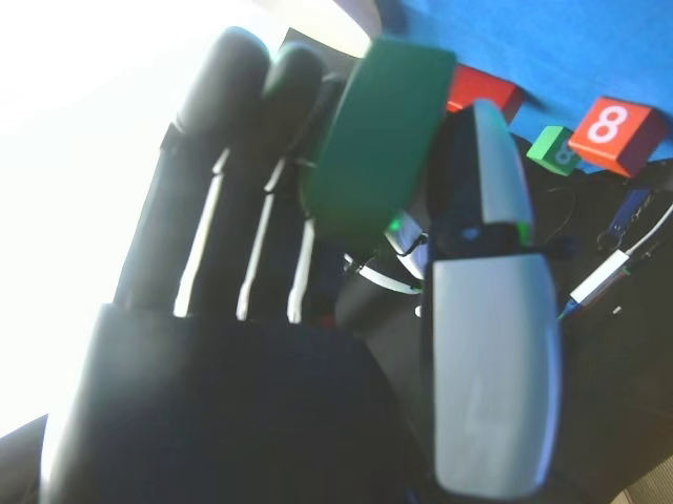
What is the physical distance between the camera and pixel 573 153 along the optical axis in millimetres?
275

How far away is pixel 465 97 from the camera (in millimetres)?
283
